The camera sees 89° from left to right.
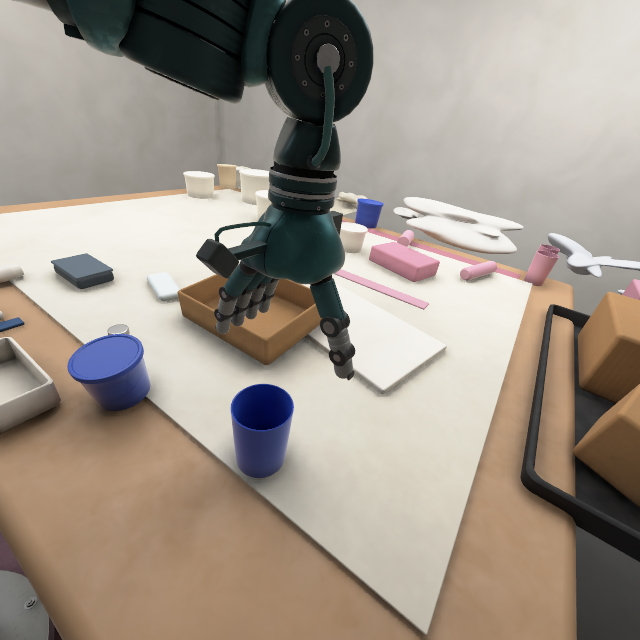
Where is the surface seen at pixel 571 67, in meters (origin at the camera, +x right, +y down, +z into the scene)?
(1.426, -1.432, 1.832)

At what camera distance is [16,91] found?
2.157 metres

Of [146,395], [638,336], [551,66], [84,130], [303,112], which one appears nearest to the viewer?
[303,112]

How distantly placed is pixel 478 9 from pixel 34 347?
2.798 metres

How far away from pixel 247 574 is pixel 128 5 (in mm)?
508

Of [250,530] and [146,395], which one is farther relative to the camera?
[146,395]

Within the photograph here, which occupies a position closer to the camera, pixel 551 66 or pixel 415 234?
pixel 551 66

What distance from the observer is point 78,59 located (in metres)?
2.343

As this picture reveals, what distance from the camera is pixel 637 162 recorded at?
182.6cm

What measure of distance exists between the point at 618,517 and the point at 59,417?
0.895 meters

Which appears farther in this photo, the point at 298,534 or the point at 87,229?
the point at 87,229

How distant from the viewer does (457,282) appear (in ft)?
3.841

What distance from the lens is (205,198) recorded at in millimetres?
1720

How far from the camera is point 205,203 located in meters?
1.643

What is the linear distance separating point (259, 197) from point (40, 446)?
119.8cm

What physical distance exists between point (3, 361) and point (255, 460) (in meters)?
0.529

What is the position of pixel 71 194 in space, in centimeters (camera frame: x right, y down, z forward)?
(-202.0, -102.0, 262.7)

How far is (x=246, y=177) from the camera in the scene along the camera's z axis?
1669 millimetres

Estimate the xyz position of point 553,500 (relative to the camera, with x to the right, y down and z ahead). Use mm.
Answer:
(353, 273, 489)

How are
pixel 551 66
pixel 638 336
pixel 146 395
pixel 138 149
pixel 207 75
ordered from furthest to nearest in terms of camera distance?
pixel 138 149 > pixel 551 66 > pixel 638 336 > pixel 146 395 > pixel 207 75

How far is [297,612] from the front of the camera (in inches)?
13.79

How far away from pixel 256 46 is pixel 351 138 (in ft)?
9.336

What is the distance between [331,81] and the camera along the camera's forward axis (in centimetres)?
20.8
